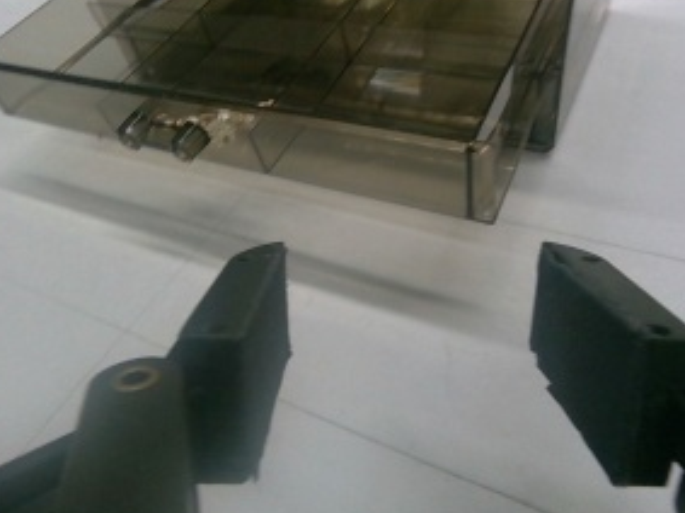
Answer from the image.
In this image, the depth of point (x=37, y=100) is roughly 21.9 centimetres.
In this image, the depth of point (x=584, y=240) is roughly 17.9 centimetres.
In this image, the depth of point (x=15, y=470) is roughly 6.2 centimetres.
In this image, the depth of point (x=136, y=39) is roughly 28.0 centimetres.
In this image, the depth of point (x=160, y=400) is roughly 6.4 centimetres.
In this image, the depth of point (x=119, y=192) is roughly 24.4 centimetres.
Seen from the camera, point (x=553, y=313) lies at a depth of 9.2 centimetres.
